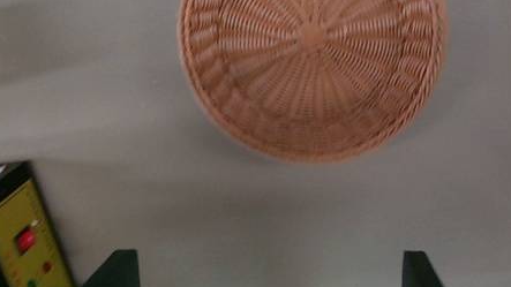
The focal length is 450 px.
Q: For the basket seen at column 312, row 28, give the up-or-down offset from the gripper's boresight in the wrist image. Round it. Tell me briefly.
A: Should be 4in up.
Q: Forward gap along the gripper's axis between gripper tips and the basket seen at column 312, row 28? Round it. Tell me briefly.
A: 15in along the approach axis.
